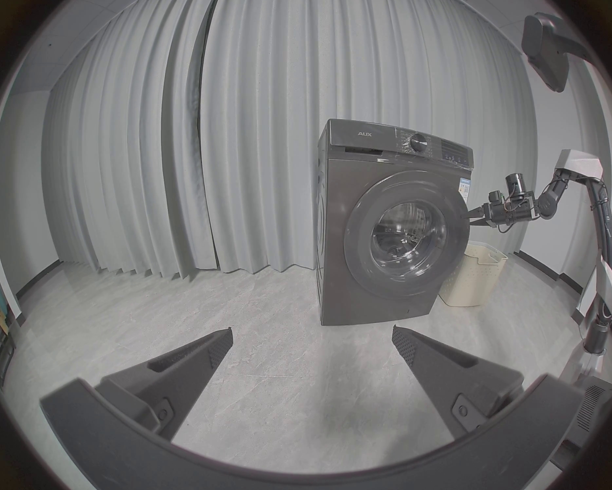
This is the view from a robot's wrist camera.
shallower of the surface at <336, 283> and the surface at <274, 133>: surface at <336, 283>
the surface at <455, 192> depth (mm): 499
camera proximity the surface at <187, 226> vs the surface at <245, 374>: surface at <245, 374>
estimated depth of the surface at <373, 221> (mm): 544
